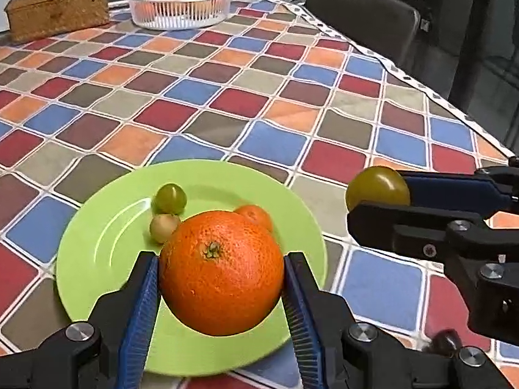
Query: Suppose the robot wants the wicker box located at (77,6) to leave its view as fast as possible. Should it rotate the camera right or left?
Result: right
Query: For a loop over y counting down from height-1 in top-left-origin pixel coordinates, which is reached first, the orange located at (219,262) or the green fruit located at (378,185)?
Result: the orange
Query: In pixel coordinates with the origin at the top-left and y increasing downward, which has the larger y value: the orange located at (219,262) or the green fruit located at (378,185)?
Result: the orange
